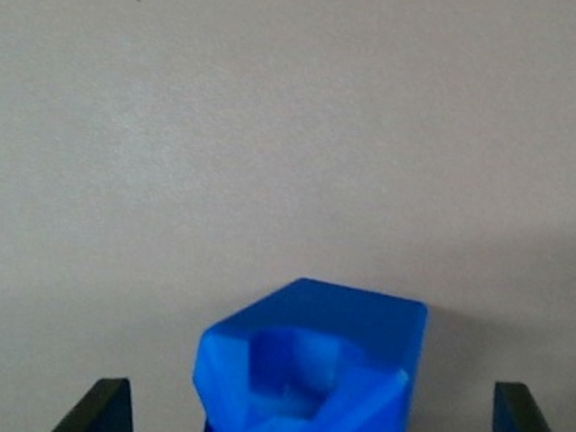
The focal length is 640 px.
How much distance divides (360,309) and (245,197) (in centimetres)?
6.1

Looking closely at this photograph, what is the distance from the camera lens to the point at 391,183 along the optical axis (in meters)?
0.20

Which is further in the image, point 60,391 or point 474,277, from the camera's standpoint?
point 60,391

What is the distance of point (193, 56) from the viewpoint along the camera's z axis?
0.716 ft

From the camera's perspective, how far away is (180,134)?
0.22m

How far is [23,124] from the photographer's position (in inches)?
9.24

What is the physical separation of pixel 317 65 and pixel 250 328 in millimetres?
100

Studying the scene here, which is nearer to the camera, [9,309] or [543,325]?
[543,325]

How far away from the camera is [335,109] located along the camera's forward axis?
0.21 meters

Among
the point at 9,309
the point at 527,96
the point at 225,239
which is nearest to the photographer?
the point at 527,96

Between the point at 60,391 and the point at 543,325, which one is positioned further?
the point at 60,391

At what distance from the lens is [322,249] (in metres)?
0.21

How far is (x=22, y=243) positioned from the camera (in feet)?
0.77

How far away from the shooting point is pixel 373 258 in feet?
0.67

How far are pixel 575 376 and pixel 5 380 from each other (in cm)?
19.2

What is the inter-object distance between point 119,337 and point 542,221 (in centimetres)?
14.6

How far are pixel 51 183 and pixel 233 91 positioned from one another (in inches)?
2.86

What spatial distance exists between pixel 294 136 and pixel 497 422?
0.365ft

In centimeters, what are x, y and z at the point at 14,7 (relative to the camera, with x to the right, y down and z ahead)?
(-9.8, -7.5, 23.5)

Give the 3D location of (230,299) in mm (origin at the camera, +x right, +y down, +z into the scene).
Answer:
(-18, 27, 218)

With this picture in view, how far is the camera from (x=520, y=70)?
192 mm

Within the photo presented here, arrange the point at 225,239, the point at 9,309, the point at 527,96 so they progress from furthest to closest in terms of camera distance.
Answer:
the point at 9,309 > the point at 225,239 > the point at 527,96

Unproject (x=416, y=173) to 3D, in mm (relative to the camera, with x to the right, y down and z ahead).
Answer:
(41, -14, 201)
